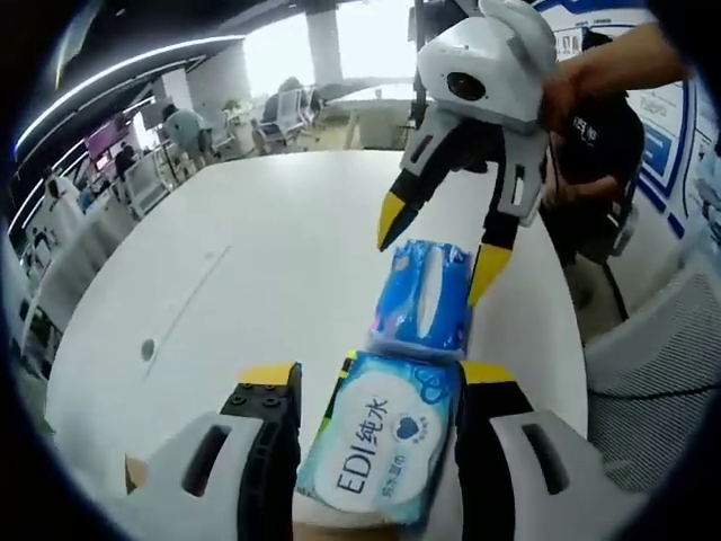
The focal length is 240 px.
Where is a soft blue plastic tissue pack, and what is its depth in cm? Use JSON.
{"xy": [421, 320], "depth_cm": 19.6}
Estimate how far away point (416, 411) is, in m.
0.13
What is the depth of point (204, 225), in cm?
45.1
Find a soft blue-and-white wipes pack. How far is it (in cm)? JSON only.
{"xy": [374, 455], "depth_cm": 11.5}
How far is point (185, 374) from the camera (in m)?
0.21
